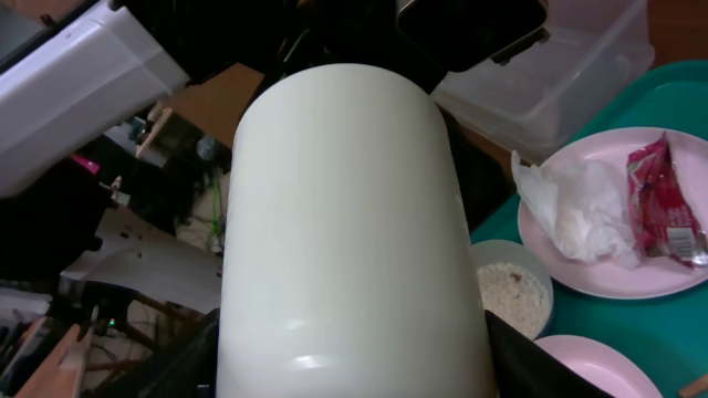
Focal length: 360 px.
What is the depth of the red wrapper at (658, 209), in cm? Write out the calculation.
Real span ≈ 5.3 cm
Endpoints: (630, 220), (684, 199)
Apparent span = √((684 - 630)² + (220 - 199)²) = 58 px
Depth = focal length · real span / apparent span = 360 · 5.3 / 58 = 32.9 cm
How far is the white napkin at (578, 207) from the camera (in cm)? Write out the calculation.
Real span ≈ 8.4 cm
Endpoints: (537, 219), (620, 196)
Apparent span = √((620 - 537)² + (219 - 196)²) = 86 px
Depth = focal length · real span / apparent span = 360 · 8.4 / 86 = 35.2 cm
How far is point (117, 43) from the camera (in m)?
0.18
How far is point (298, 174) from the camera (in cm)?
8.0
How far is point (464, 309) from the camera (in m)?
0.07
